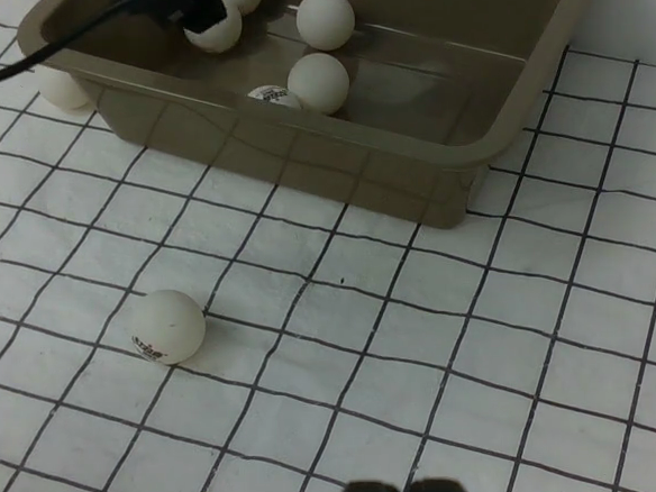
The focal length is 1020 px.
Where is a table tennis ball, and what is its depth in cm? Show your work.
Pixel: (317, 82)
Opposite edges: (298, 60), (343, 105)
Apparent size = sqrt((343 - 298)^2 + (105 - 60)^2) = 64 px
Actual size: about 4.0 cm
Depth = focal length * actual size / apparent size = 1020 * 4.0 / 64 = 63.8 cm
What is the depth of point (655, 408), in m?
0.52
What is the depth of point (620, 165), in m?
0.63
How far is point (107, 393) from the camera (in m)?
0.54
